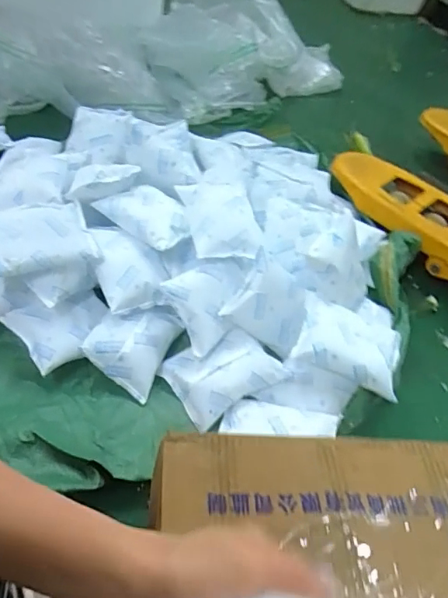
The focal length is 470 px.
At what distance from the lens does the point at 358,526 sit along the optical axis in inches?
15.88

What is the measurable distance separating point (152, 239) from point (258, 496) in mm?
396

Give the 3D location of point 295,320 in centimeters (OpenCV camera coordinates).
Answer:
(10.4, 3.1, 70.6)

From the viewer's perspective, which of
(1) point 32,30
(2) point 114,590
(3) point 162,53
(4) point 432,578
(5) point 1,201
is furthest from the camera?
(3) point 162,53

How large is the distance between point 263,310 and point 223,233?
125mm

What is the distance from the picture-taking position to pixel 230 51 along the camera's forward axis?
110.2 cm

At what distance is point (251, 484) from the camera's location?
1.365 feet

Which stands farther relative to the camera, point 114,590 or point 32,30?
point 32,30

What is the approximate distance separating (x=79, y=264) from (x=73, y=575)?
44.5 centimetres

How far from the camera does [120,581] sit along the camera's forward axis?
0.271 m

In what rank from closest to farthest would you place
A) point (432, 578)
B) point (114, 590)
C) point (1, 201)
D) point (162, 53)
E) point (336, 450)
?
1. point (114, 590)
2. point (432, 578)
3. point (336, 450)
4. point (1, 201)
5. point (162, 53)

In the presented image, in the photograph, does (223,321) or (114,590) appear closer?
(114,590)

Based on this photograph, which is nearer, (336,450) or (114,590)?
(114,590)

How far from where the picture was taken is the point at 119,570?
0.273 m

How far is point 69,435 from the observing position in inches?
22.61

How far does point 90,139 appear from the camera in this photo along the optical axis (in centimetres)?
80.9

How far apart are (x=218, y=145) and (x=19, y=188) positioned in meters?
0.414

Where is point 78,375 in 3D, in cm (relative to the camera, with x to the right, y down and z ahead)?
(-21.0, 10.9, 66.5)

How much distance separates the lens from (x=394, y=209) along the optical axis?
0.960 m

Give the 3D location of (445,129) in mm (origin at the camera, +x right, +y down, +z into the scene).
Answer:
(545, -420, 1195)

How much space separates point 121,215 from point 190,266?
0.130m

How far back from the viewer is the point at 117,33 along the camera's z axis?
113.1 centimetres

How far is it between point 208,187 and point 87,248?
0.222 metres
